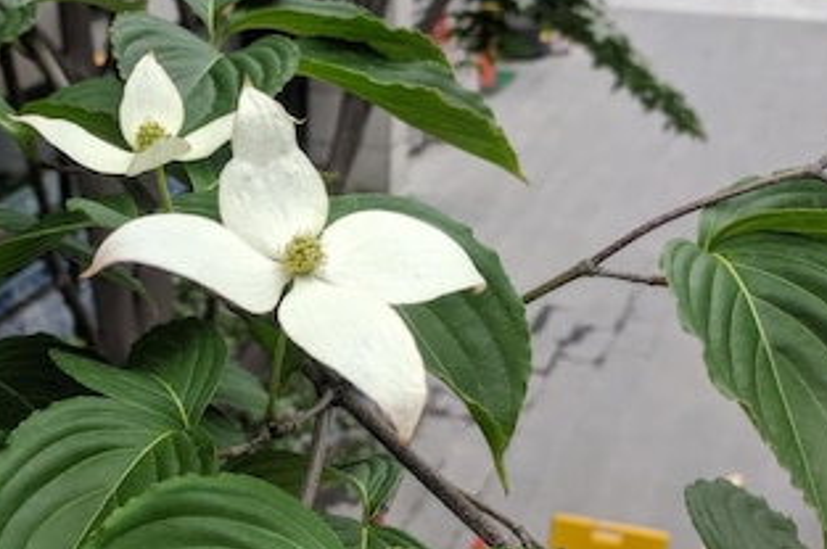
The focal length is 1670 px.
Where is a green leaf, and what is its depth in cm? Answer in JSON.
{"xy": [817, 376], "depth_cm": 40.0}
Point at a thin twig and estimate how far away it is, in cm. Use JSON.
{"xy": [733, 188], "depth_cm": 45.2}
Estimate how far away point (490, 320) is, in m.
0.424
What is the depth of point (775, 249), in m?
0.421
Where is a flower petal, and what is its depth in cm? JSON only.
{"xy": [196, 257], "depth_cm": 39.1}
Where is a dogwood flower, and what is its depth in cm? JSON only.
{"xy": [310, 262], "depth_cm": 40.1}
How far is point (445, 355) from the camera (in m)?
0.421
